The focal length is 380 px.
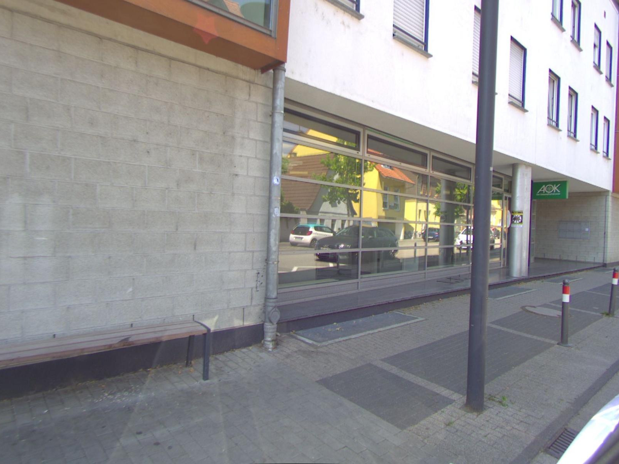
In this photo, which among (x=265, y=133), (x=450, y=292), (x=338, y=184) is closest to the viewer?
(x=265, y=133)

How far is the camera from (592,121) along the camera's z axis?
1328 cm

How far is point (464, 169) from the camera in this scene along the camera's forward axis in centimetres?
1159

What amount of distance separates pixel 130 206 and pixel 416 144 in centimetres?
622

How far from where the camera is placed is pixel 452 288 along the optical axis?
752 centimetres

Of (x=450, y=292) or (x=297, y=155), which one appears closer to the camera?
(x=450, y=292)

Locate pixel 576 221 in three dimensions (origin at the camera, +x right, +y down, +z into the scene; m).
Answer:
(11.18, -0.42, 16.48)

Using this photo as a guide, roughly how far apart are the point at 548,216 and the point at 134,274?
18.4m

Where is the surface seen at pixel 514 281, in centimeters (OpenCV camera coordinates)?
(497, 115, 953)

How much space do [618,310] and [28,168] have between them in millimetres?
9227

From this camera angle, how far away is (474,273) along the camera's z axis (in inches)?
398

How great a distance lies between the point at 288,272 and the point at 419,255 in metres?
3.46

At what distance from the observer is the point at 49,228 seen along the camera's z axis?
2997 mm

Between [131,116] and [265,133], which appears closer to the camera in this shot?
[131,116]

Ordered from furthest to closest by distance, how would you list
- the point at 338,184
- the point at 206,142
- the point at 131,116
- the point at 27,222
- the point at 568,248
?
the point at 568,248
the point at 338,184
the point at 206,142
the point at 131,116
the point at 27,222

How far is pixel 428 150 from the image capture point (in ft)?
27.8

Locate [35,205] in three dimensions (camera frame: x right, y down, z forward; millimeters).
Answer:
(-2150, -196, 2937)

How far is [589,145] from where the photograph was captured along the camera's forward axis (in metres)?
13.2

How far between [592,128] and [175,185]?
14.9 metres

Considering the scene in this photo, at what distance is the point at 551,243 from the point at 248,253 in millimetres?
17154

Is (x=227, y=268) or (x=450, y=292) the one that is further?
(x=450, y=292)

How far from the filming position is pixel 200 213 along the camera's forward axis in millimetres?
3856

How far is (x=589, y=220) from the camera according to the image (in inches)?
637
